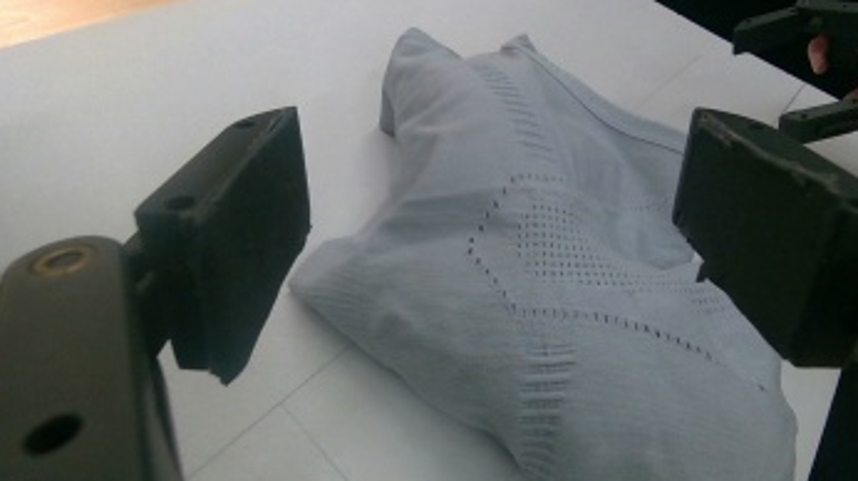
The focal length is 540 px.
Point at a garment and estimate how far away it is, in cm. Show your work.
Location: (551, 269)
Endpoints: (394, 179), (794, 424)
Size in the image = √((794 - 394)² + (424 - 179)²) = 469 px
Physical size ≈ 19.5 cm
Distance from the camera = focal length · physical size / size in the image = 540 · 19.5 / 469 = 22.5 cm
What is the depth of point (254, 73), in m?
0.375
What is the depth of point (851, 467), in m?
0.273
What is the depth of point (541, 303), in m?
0.203
